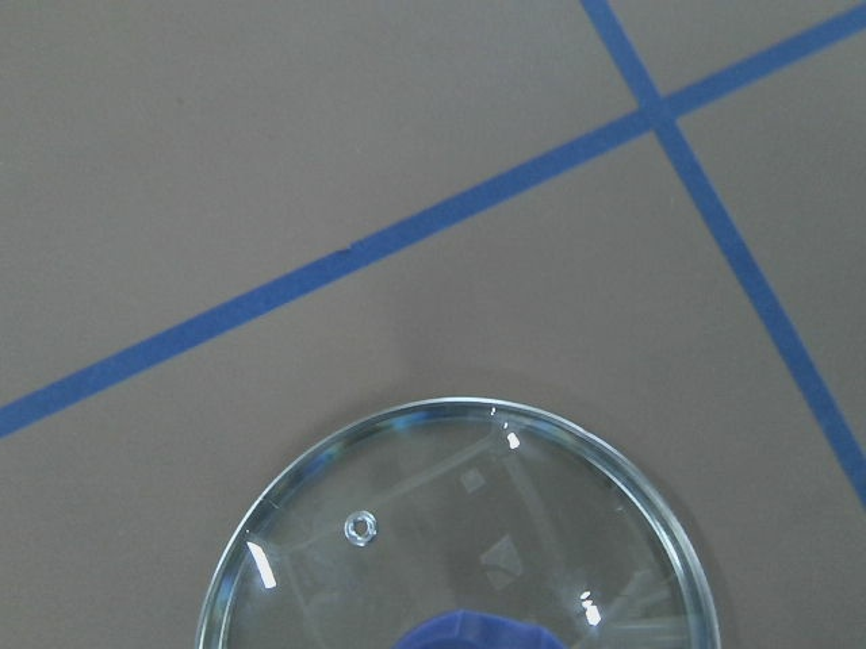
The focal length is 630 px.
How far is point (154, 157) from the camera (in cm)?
23.7
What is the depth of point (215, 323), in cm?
23.0
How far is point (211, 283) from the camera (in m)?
0.23
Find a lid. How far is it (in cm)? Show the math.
Location: (440, 510)
Edges: (242, 523), (677, 523)
Apparent span = 677 - 242 = 435 px
Actual span: about 15.5 cm
Distance from the camera = focal length * actual span / apparent span = 630 * 15.5 / 435 = 22.4 cm
